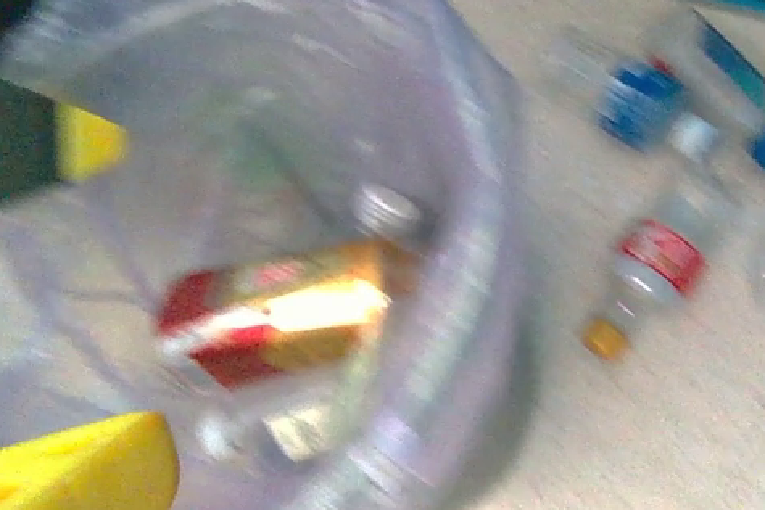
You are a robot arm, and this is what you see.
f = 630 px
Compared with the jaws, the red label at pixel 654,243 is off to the right.
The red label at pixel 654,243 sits 43 centimetres from the camera.
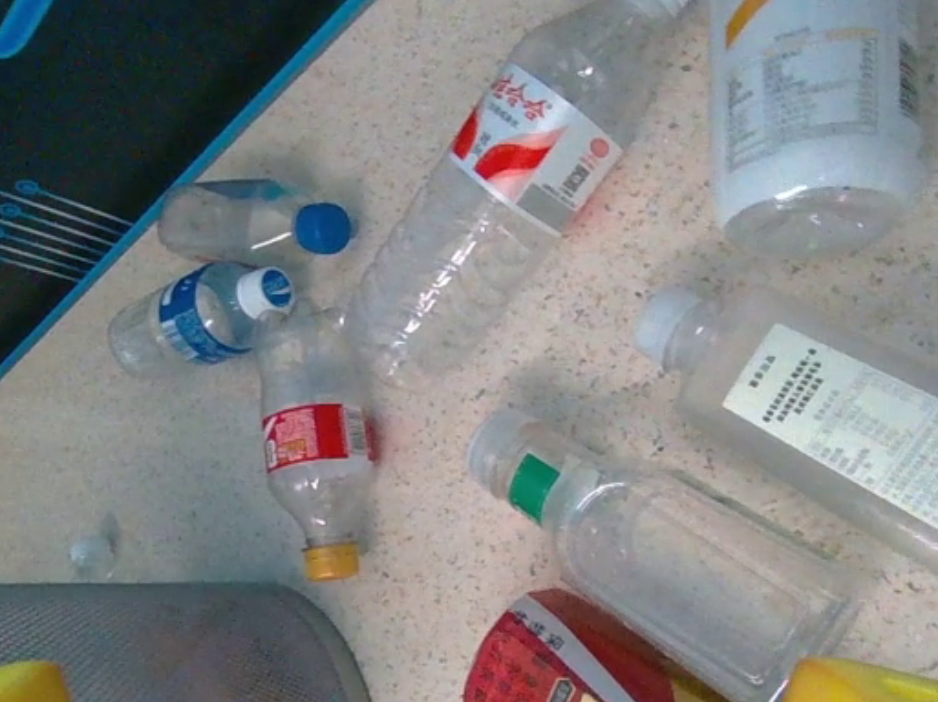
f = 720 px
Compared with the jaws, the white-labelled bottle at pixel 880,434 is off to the right.
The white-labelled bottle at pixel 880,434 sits 22 centimetres from the camera.
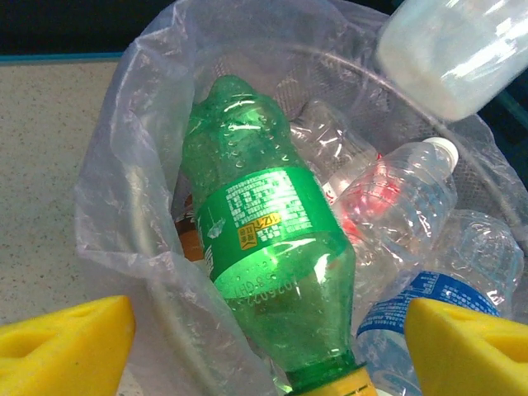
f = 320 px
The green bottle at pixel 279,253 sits 12 centimetres from the camera.
